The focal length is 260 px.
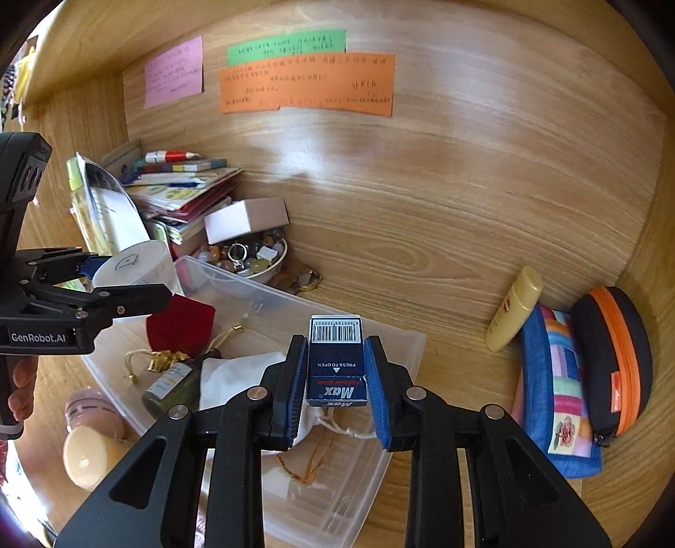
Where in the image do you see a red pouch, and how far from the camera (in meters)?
(181, 322), 0.236 meters

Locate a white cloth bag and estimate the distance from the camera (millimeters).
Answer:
(236, 375), 177 millimeters

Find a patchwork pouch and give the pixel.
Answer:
(556,392)

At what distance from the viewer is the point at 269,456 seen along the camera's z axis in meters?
0.174

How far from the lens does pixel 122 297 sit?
0.111m

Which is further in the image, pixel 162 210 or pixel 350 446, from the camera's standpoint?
pixel 162 210

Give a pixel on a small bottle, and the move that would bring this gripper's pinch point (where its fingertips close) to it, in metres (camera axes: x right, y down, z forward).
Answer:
(169, 385), offset (-0.132, 0.047, 0.038)

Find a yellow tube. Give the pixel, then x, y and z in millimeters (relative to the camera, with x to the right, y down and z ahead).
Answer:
(512, 310), at (182, 30, 220)

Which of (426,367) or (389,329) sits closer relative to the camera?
(389,329)

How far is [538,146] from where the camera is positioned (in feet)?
0.524

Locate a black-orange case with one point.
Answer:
[612, 362]

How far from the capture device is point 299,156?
0.263 meters

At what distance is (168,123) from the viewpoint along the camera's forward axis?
286 mm

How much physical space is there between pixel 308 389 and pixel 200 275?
226 mm

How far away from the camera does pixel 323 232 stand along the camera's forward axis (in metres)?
0.309

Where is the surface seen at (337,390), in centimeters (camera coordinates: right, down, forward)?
(0.2, 4.6, 10.2)

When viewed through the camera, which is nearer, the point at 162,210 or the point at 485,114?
the point at 485,114

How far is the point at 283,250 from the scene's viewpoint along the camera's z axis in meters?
0.301

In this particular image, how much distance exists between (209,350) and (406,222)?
0.246 metres

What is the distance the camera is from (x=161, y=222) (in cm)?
24.9

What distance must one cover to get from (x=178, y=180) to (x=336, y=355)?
0.910 ft

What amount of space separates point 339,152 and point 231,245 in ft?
0.508

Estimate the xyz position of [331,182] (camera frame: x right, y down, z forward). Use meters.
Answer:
(-0.002, -0.107, 0.269)
